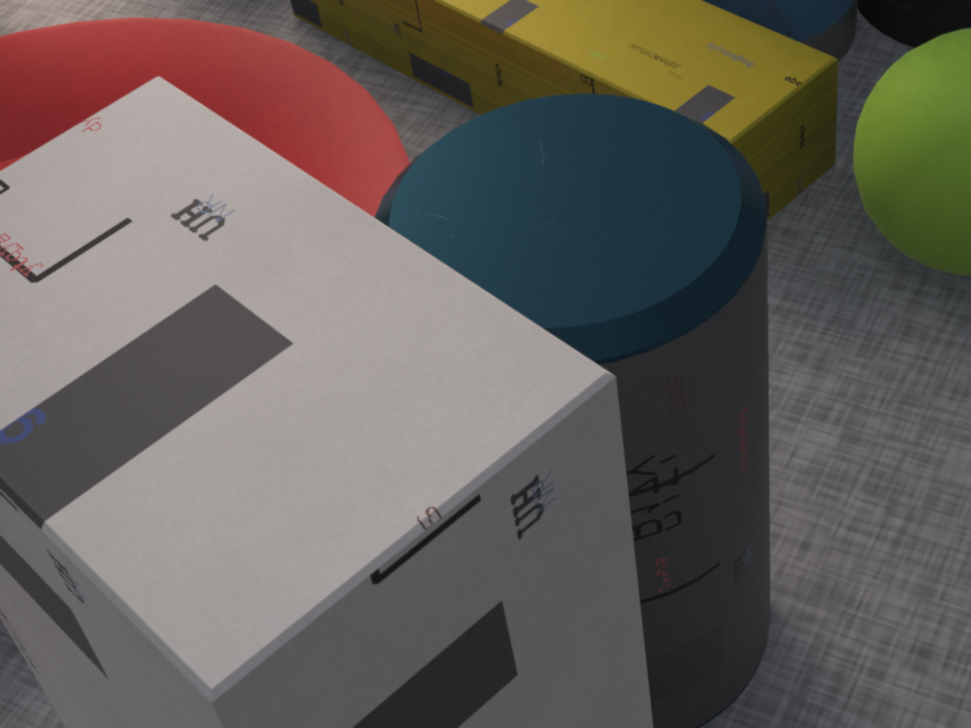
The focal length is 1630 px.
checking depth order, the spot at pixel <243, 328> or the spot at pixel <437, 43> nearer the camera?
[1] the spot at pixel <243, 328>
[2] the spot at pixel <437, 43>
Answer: 1
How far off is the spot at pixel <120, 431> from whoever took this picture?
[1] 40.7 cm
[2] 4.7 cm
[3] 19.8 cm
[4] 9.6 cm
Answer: 3
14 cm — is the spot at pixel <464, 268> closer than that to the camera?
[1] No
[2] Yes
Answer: 1
